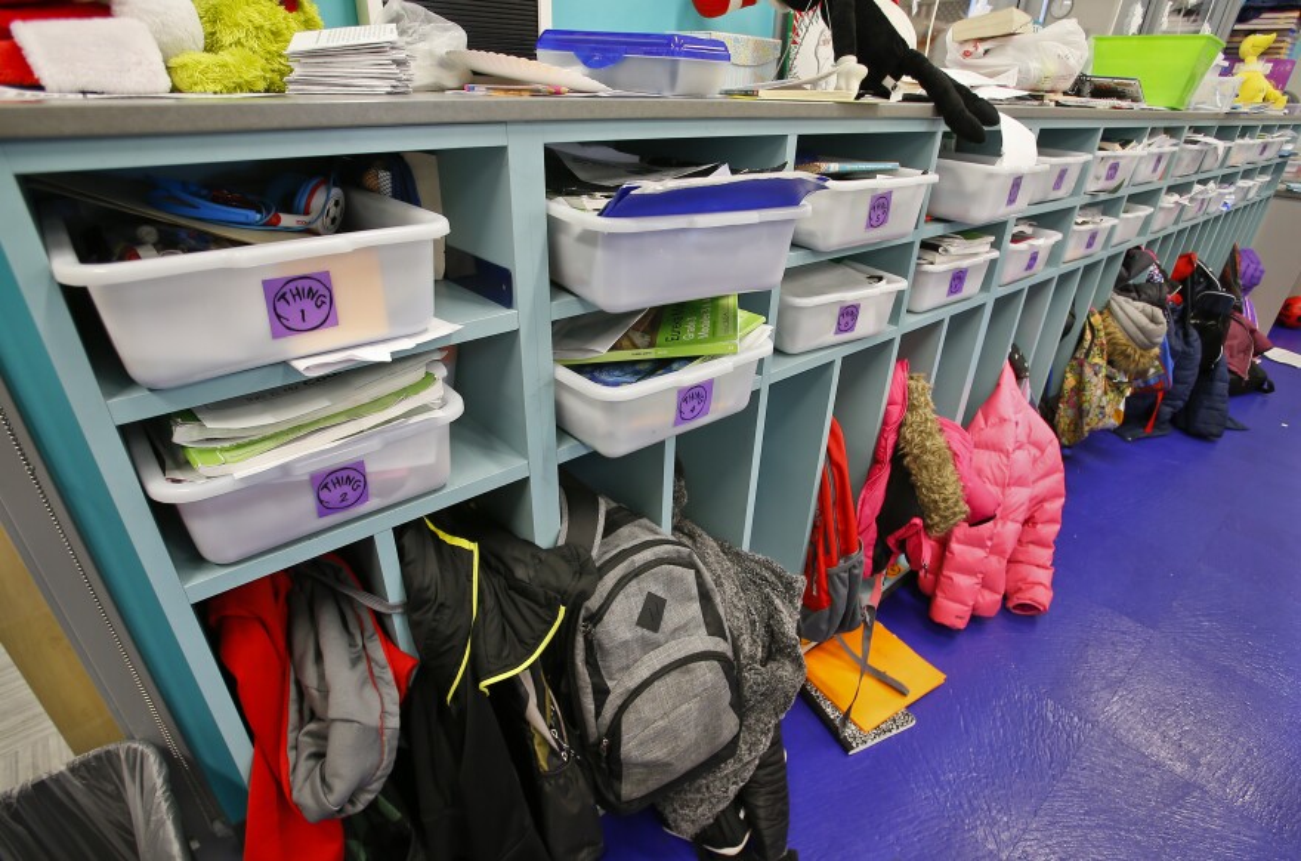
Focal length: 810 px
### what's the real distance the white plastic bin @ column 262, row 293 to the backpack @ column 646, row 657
around 25.8in

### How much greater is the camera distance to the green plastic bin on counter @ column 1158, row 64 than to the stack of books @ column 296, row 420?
around 57.7in

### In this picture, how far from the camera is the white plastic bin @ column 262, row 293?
around 28.6in

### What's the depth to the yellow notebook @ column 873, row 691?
around 62.4in

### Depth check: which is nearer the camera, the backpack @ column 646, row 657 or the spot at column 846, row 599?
the backpack @ column 646, row 657

